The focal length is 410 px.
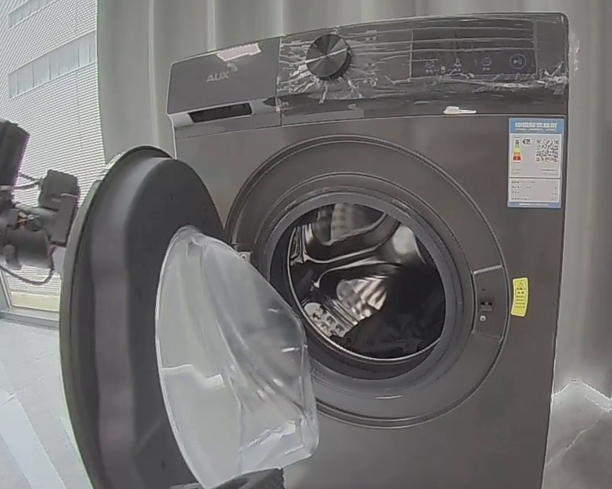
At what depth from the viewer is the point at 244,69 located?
581 millimetres

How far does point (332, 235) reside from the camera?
62.2 cm

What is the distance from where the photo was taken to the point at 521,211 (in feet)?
1.451

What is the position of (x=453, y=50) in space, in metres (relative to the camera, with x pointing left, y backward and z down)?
(-0.158, -0.435, -0.234)

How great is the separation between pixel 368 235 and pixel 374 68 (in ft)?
0.782

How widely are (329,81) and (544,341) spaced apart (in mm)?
448

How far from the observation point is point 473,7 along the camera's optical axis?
77.6 centimetres

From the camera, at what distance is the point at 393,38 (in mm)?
471

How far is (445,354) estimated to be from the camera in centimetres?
55.2

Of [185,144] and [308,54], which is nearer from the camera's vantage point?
[308,54]

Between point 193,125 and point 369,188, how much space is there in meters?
0.302

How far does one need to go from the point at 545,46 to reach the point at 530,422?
1.725 ft

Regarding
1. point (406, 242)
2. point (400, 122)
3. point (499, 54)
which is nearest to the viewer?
point (499, 54)

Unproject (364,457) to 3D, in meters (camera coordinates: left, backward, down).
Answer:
(-0.084, -0.672, 0.378)

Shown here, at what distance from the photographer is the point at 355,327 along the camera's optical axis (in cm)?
66.9

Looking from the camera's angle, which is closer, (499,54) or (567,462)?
(499,54)

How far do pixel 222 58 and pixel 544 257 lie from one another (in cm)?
53.6

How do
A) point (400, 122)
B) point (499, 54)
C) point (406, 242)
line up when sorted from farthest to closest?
1. point (406, 242)
2. point (400, 122)
3. point (499, 54)

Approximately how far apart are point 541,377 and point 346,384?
313 millimetres

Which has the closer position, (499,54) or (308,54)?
(499,54)

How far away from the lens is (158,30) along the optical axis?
1087mm

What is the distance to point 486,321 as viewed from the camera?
504 millimetres

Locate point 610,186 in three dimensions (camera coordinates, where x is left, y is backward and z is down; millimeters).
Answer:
(-675, -740, -149)
